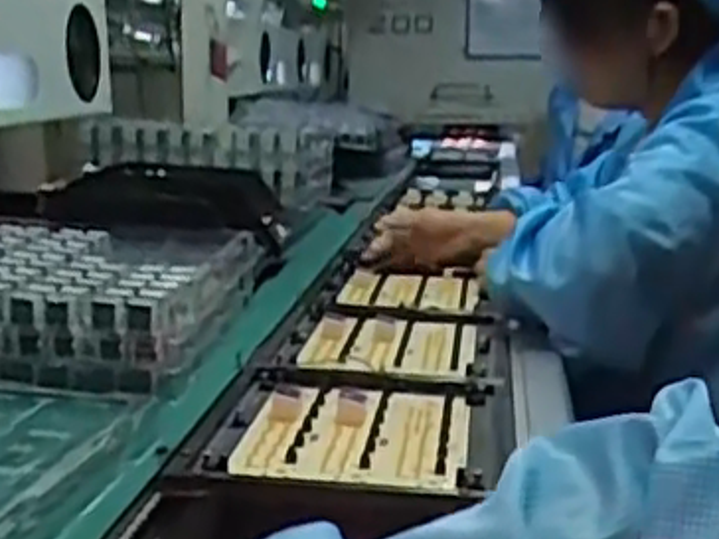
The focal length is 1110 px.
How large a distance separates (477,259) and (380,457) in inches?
26.49

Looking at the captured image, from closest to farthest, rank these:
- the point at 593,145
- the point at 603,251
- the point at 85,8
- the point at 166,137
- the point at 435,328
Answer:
the point at 603,251
the point at 435,328
the point at 85,8
the point at 166,137
the point at 593,145

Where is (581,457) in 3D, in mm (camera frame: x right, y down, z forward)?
(74, 62, 363)

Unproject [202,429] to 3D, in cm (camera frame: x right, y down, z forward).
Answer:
(-11.4, 11.6, 79.9)

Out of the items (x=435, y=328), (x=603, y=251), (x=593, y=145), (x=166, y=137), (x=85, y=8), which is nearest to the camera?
(x=603, y=251)

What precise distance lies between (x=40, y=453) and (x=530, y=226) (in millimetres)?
564

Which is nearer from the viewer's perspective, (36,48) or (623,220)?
(623,220)

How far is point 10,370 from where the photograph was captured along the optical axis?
0.878 metres

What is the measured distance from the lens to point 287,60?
2.711 metres

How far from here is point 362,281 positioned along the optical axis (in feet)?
4.524

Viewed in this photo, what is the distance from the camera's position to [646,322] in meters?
1.105

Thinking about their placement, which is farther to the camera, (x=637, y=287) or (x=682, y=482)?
(x=637, y=287)

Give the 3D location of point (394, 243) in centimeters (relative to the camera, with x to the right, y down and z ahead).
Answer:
(4.6, -3.4, 148.4)

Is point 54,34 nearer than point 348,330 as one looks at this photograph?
No

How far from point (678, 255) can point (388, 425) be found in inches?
15.73

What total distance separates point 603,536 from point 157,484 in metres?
0.441

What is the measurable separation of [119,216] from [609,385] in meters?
0.557

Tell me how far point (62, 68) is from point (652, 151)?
67.4cm

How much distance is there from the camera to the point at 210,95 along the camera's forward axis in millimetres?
1944

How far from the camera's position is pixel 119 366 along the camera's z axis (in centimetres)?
86.9

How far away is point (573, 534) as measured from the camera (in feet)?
1.112

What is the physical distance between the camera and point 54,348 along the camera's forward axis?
871mm

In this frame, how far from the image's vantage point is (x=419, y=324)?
1211 millimetres
